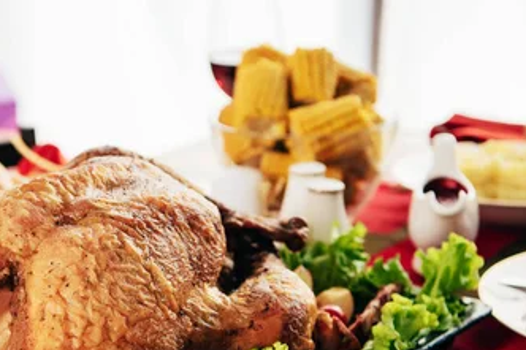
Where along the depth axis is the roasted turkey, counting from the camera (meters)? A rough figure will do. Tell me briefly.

1.1 m, roughly.

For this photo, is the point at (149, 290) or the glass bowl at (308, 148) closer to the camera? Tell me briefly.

Pretty sure it's the point at (149, 290).

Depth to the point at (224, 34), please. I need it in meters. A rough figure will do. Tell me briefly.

1.6 m from the camera.

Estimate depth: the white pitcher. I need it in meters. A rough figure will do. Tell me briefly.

About 1.5 m from the camera.

